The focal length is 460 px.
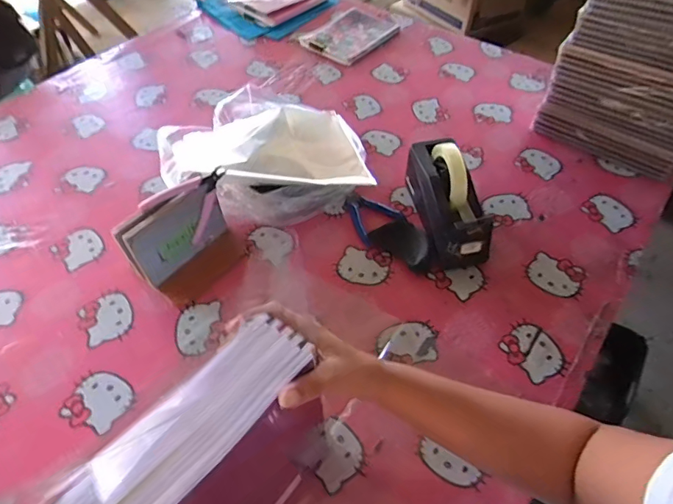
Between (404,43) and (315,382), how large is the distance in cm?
99.7

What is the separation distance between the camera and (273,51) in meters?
1.09

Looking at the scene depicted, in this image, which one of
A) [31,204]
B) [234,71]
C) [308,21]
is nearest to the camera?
[31,204]

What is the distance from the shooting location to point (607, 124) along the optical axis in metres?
0.82

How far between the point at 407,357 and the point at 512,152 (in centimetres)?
48.2

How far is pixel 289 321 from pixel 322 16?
1.06m

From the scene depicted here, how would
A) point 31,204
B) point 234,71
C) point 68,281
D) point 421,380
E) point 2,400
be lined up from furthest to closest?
1. point 234,71
2. point 31,204
3. point 68,281
4. point 2,400
5. point 421,380

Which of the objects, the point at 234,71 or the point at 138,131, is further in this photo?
the point at 234,71

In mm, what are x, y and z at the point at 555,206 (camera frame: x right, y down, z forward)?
(379, -78, 786)

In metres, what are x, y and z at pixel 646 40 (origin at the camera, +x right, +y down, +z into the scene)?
(0.485, -0.331, 0.711)

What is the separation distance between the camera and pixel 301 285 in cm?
70.6

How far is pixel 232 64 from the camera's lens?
1069 mm

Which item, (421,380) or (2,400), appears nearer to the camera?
(421,380)

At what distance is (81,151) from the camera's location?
89.2 centimetres

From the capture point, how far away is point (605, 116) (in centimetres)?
81.5

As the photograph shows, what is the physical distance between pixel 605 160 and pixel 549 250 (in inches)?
10.28

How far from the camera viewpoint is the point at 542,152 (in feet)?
2.83

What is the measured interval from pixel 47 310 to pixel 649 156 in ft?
3.33

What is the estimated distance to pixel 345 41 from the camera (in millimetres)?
1107

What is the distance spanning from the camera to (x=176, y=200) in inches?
25.55

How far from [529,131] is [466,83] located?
213 mm

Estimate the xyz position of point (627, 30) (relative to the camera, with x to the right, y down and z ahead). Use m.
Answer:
(0.460, -0.350, 0.716)

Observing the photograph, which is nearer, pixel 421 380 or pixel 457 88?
pixel 421 380
